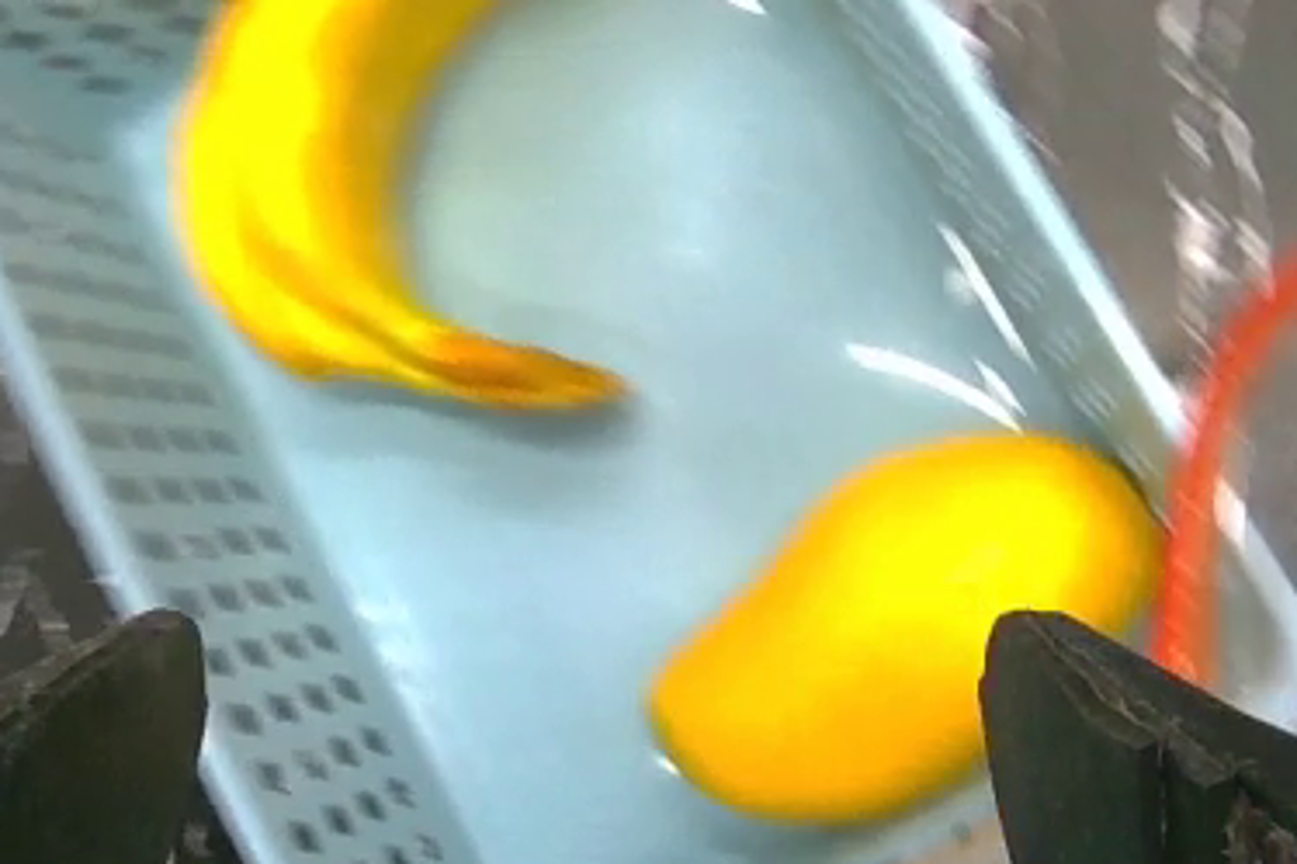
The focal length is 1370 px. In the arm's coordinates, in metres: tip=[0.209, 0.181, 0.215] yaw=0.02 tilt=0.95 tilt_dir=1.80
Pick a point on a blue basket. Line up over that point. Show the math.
Blue basket: at (729, 175)
Going straight down, the gripper lands at: (810, 587)
Offset right in the image ≈ -0.028 m
Offset up in the image ≈ 0.105 m
Image right, in the arm's axes = (cos(yaw), sin(yaw)) = (cos(0.02), sin(0.02)) = (1.000, 0.020)
Image up, in the arm's axes = (-sin(yaw), cos(yaw)) = (-0.020, 1.000)
Move = offset right * image right + offset up * image up = -0.028 * (1.000, 0.020) + 0.105 * (-0.020, 1.000) = (-0.030, 0.104) m
Goal = tip + move = (0.209, 0.181) + (-0.030, 0.104) = (0.179, 0.285) m
Distance to move = sqrt((-0.030)^2 + 0.104^2) = 0.108 m
Lined up already (within 0.02 m)? 0.108 >= 0.02, so no
